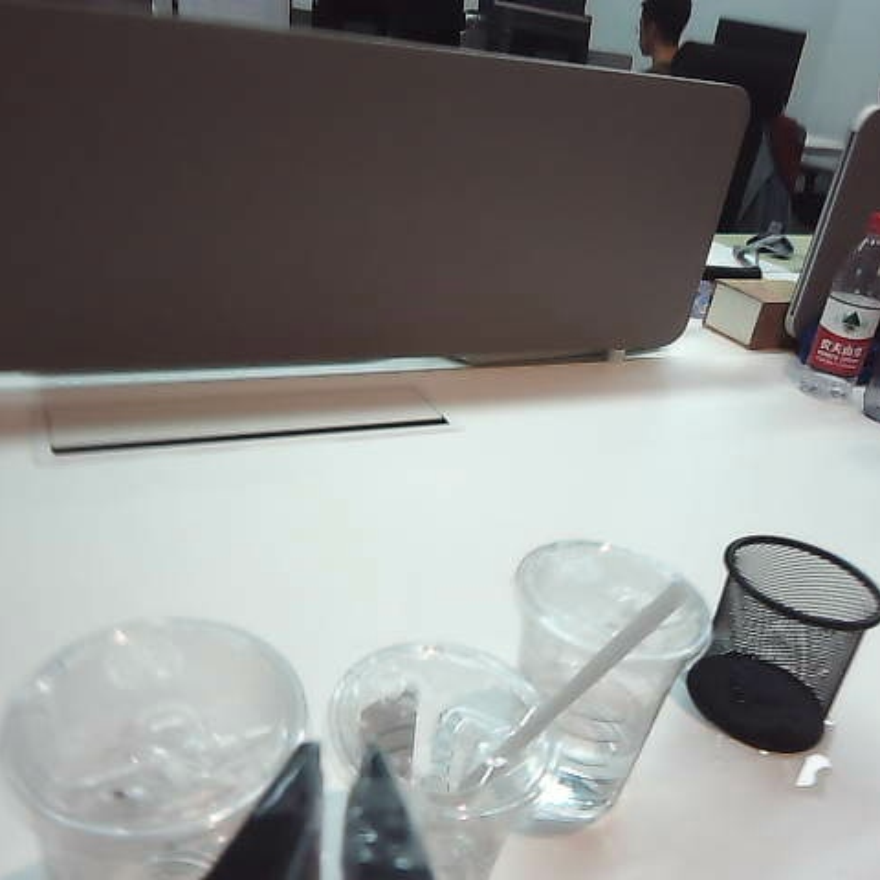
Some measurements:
Looking down the gripper's axis, the fingertips are behind the small cup at (143, 741) by 12.0 centimeters.
Relative to the gripper, the small cup at (143, 741) is on the left.
